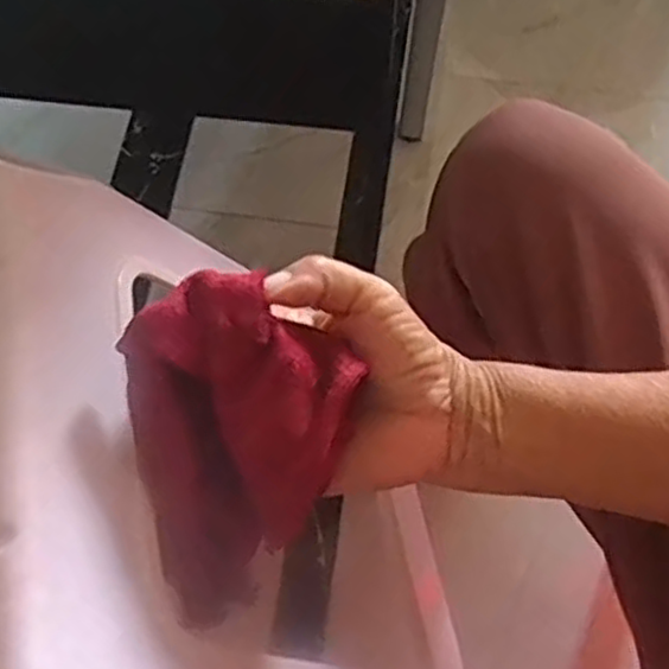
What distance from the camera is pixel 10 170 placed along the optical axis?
35.4 cm

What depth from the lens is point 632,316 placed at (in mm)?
411

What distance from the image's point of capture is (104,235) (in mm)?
395

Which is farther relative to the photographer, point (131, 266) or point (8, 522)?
point (131, 266)

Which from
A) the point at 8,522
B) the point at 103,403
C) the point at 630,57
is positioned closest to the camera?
the point at 8,522

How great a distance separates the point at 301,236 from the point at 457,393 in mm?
651

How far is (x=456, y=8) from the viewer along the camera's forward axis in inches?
43.01

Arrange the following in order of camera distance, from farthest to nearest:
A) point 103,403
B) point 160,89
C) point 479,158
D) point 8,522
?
1. point 160,89
2. point 479,158
3. point 103,403
4. point 8,522

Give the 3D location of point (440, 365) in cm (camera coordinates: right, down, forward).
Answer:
(4.4, 1.3, 34.2)

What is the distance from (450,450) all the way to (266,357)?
88 millimetres

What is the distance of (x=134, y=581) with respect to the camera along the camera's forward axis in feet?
1.010

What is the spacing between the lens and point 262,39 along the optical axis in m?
0.671

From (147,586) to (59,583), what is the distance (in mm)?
46

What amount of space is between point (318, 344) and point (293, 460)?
0.046m

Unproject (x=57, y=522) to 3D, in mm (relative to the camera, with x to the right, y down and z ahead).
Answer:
(-94, 63, 285)

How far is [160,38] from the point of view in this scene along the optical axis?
68.6 centimetres

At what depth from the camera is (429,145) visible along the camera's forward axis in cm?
100.5

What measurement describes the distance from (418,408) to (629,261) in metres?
0.154

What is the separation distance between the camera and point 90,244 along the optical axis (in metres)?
0.380

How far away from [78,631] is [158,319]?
0.110m

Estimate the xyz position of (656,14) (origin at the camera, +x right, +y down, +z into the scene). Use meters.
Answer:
(0.410, -0.407, 1.032)

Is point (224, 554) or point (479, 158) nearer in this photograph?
point (224, 554)

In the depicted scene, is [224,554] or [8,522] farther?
[224,554]
